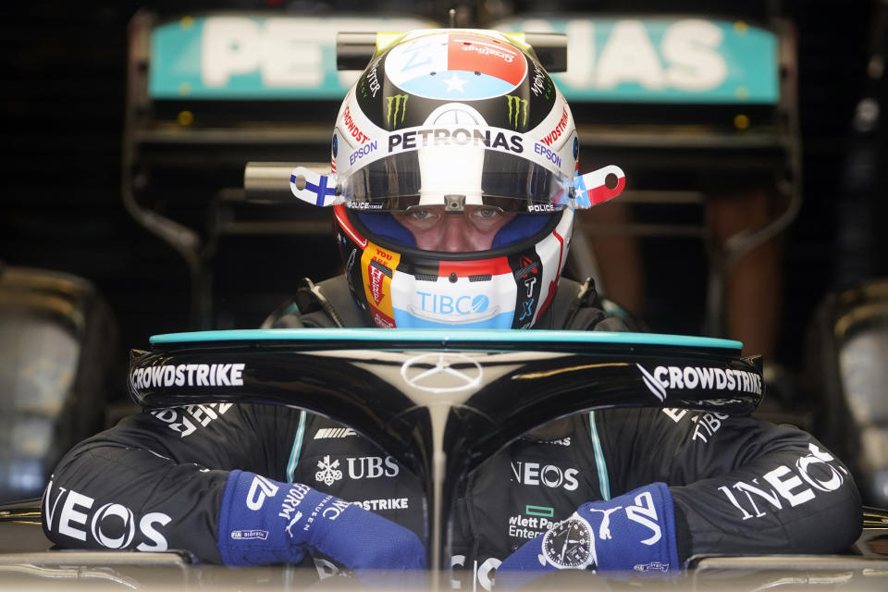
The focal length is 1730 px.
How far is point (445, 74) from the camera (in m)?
1.926
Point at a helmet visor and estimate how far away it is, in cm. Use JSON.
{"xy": [455, 181], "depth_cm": 184.8}
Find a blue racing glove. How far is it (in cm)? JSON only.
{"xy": [313, 530], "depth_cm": 160.6}
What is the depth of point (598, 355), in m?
1.592
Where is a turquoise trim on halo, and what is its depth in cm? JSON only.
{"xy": [454, 333], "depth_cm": 158.2}
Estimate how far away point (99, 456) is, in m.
1.707
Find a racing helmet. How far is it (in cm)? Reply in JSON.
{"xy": [446, 170], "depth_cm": 185.2}
